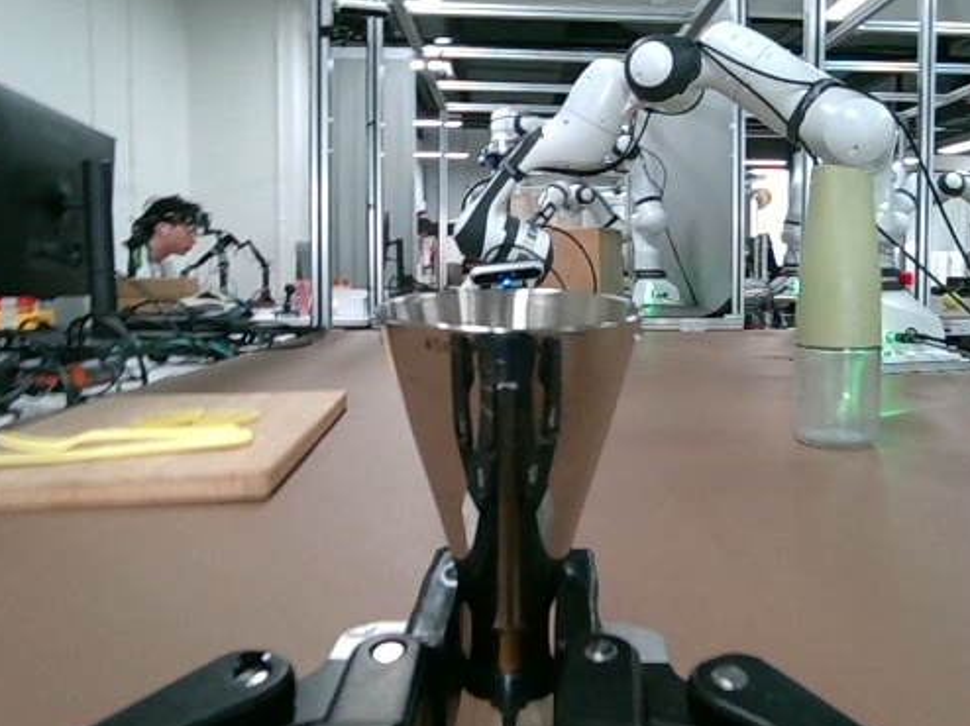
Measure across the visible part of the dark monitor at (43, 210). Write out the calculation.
True size ≈ 31.3 cm
Edges: (41, 105), (45, 298)
Size in pixels = √((45 - 41)² + (298 - 105)²) = 193 px
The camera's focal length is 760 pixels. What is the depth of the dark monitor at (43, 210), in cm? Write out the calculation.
Depth = focal length × true size / size in pixels = 760 × 31.3 / 193 = 123.3 cm
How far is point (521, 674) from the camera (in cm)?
12.8
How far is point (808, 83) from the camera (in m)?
1.130
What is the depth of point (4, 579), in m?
0.360
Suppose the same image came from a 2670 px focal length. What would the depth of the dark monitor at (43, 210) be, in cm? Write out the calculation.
Depth = focal length × true size / size in pixels = 2670 × 31.3 / 193 = 433.0 cm
